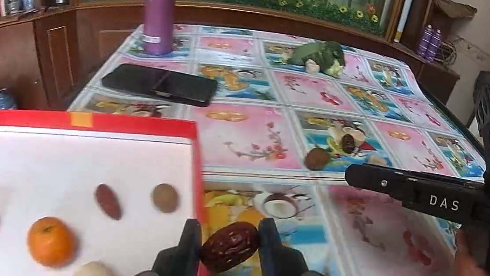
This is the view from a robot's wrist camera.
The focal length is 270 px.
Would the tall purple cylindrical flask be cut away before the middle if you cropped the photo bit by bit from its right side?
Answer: no
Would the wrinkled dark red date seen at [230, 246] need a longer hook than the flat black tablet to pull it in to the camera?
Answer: no
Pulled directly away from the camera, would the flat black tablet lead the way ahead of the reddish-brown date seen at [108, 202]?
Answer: yes
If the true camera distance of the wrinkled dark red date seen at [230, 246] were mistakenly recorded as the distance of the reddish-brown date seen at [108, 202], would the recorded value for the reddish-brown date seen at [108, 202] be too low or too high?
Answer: too low
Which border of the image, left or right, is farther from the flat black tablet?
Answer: right
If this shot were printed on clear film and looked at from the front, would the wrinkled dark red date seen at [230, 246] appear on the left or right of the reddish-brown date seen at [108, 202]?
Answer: right
